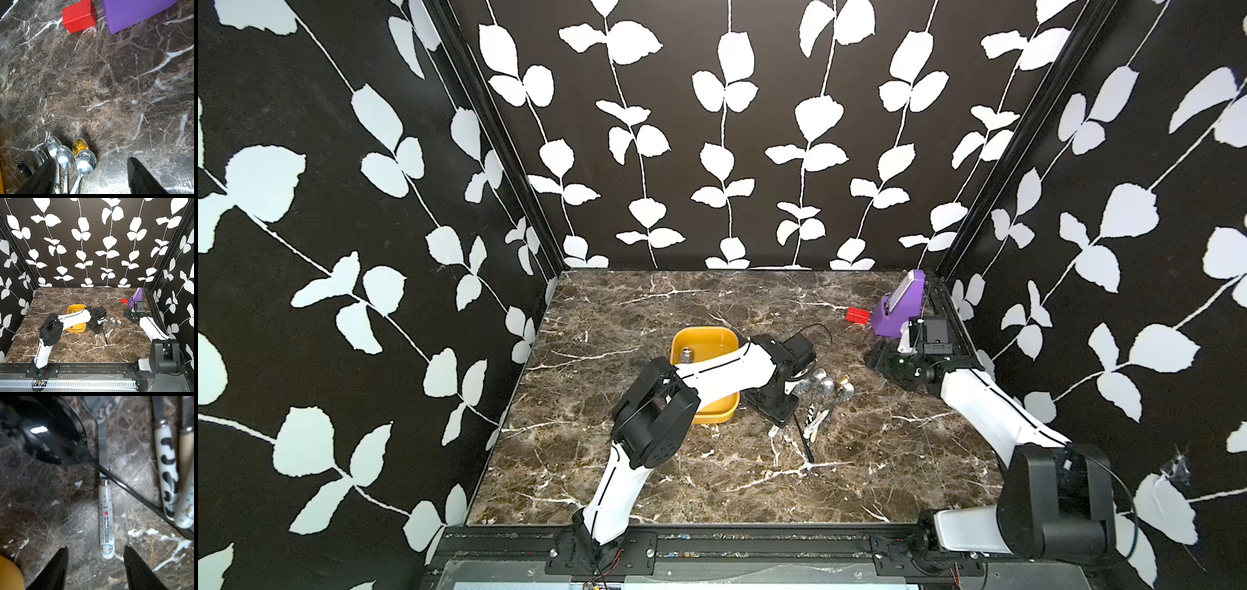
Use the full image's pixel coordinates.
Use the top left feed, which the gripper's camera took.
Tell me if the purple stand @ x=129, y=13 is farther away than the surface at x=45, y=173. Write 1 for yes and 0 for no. 1
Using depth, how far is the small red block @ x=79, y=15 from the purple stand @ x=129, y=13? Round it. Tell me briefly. About 8 centimetres, straight-line.
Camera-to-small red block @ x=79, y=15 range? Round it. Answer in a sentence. The small red block @ x=79, y=15 sits about 19 centimetres away.
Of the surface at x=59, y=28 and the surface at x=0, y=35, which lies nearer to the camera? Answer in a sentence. It looks like the surface at x=59, y=28 is nearer.
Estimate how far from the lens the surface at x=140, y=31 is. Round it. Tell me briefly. Maybe 18 centimetres.
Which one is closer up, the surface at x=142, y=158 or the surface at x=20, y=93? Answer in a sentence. The surface at x=142, y=158 is in front.
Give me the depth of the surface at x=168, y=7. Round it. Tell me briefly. Estimated at 17 centimetres.
